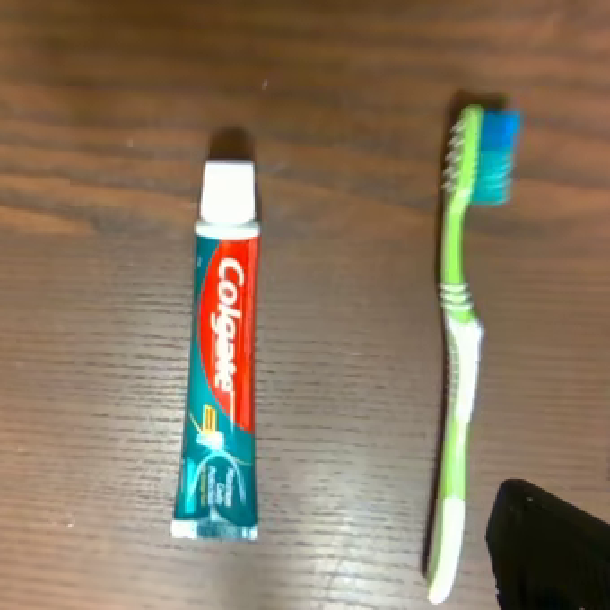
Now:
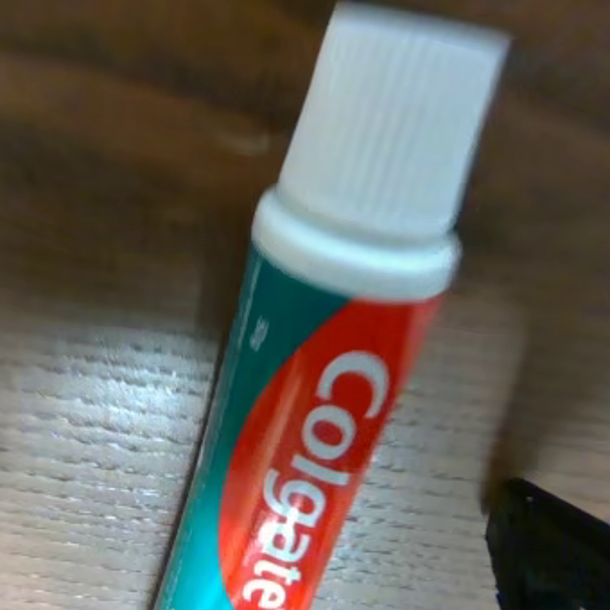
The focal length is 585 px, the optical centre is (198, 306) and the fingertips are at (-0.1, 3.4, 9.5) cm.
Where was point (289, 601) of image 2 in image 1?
[235, 386]
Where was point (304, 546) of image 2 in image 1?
[232, 350]
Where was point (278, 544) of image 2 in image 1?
[222, 351]
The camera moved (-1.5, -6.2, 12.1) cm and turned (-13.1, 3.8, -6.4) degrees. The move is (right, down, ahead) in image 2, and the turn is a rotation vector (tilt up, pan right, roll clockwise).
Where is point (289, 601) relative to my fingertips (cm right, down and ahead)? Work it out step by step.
In image 1: (235, 386)
Lens distortion: small
Without the rotation = (235, 386) rotated by (13.1, -3.8, 6.4) degrees = (194, 253)
Shift in y = 253 − 601 = -348 px
Pixels from centre = 253 − 306 = -53 px
Depth = (focal length × move down − pixels from centre × move ahead) / shift = (585 × (-6.2) − (-53) × 12.1) / (-348) = (-3627 − (-641.3)) / (-348) = -2985.7 / (-348) = 8.6 cm
Right of the camera = (x − centre x) × depth / focal length = (289 − 198) × 8.6 / 585 = 1.3 cm
Down from the camera = (y − centre y) × depth / focal length = (601 − 306) × 8.6 / 585 = 4.3 cm
From the fingertips = (right, down, depth) − fingertips = (1.3, 4.3, 8.6) − (-0.1, 3.4, 9.5) = (1.4, 0.9, -0.9) cm
Would closing now pinch that exact spot? yes
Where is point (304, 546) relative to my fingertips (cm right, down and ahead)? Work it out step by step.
In image 1: (232, 350)
Lens distortion: small
Without the rotation = (232, 350) rotated by (13.1, -3.8, 6.4) degrees = (196, 217)
Shift in y = 217 − 546 = -329 px
Pixels from centre = 217 − 306 = -89 px
Depth = (focal length × move down − pixels from centre × move ahead) / shift = (585 × (-6.2) − (-89) × 12.1) / (-329) = (-3627 − (-1076.9)) / (-329) = -2550.1 / (-329) = 7.8 cm
Right of the camera = (x − centre x) × depth / focal length = (304 − 198) × 7.8 / 585 = 1.4 cm
Down from the camera = (y − centre y) × depth / focal length = (546 − 306) × 7.8 / 585 = 3.2 cm
From the fingertips = (right, down, depth) − fingertips = (1.4, 3.2, 7.8) − (-0.1, 3.4, 9.5) = (1.5, -0.2, -1.7) cm
Would closing now pinch that exact spot? yes
